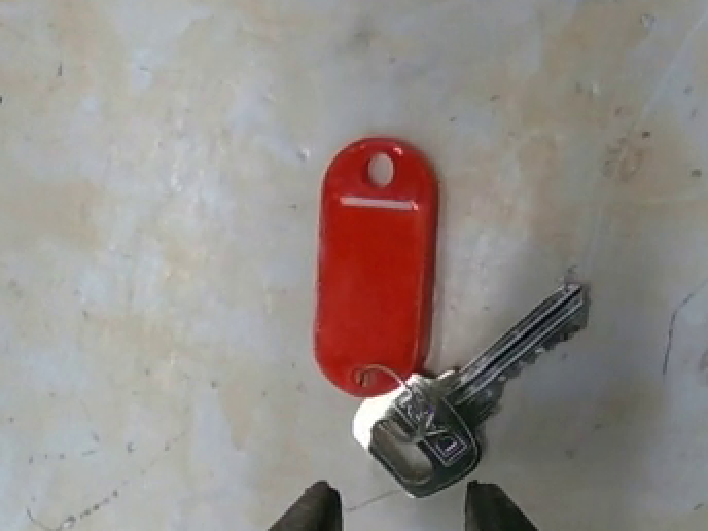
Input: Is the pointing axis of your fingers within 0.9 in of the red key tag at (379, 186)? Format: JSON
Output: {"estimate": false}
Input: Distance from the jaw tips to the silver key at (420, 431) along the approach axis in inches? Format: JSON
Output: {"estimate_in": 0.6}
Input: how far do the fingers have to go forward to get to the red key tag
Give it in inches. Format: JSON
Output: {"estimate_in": 1.7}
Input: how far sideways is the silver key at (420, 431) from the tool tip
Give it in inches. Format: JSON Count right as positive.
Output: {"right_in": 0.1}
